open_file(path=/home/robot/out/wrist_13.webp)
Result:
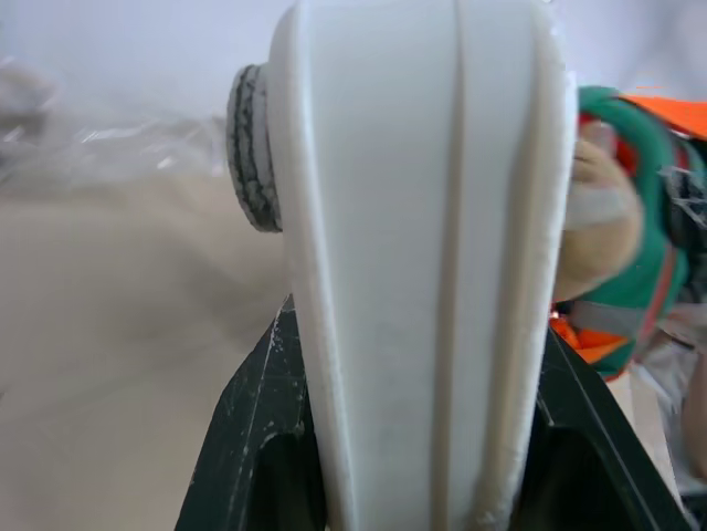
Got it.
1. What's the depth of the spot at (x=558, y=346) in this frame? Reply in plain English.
Relative to the camera, the spot at (x=558, y=346) sits at a depth of 7.0cm.
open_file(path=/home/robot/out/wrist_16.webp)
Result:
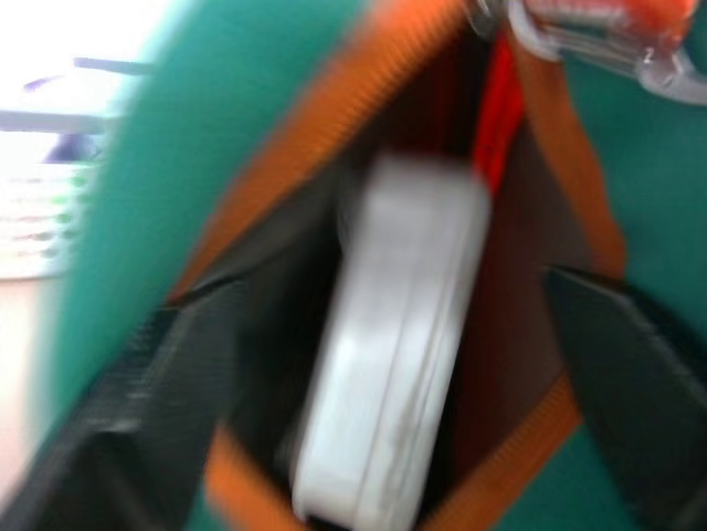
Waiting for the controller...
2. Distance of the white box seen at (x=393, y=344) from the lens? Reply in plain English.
The white box seen at (x=393, y=344) sits 9.9cm from the camera.
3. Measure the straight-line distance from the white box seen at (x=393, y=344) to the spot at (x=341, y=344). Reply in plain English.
From the white box seen at (x=393, y=344) to the spot at (x=341, y=344) it is 1.2cm.
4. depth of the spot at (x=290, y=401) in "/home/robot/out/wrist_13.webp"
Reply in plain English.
The distance from the camera to the spot at (x=290, y=401) in "/home/robot/out/wrist_13.webp" is 6.0cm.
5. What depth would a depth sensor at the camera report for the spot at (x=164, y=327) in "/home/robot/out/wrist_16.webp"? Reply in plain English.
From where the picture was taken, the spot at (x=164, y=327) in "/home/robot/out/wrist_16.webp" is about 6.9cm away.
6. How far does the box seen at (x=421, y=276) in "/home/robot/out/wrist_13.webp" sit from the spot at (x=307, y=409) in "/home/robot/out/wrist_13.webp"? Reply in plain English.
The real-world distance between the spot at (x=307, y=409) in "/home/robot/out/wrist_13.webp" and the box seen at (x=421, y=276) in "/home/robot/out/wrist_13.webp" is approximately 2.4cm.
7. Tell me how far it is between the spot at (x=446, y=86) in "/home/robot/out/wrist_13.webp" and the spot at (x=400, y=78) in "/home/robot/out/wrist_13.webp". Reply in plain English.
The direct distance between the spot at (x=446, y=86) in "/home/robot/out/wrist_13.webp" and the spot at (x=400, y=78) in "/home/robot/out/wrist_13.webp" works out to 0.6cm.
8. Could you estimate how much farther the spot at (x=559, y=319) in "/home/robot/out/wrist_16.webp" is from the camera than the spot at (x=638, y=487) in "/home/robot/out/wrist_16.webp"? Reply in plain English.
The distance from the camera to the spot at (x=559, y=319) in "/home/robot/out/wrist_16.webp" exceeds that to the spot at (x=638, y=487) in "/home/robot/out/wrist_16.webp" by 2.3cm.
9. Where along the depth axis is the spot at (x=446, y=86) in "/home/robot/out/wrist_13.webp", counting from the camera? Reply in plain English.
The spot at (x=446, y=86) in "/home/robot/out/wrist_13.webp" sits 5.6cm from the camera.
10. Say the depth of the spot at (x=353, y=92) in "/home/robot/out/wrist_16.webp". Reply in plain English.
As far as I can tell, the spot at (x=353, y=92) in "/home/robot/out/wrist_16.webp" is 7.2cm from the camera.
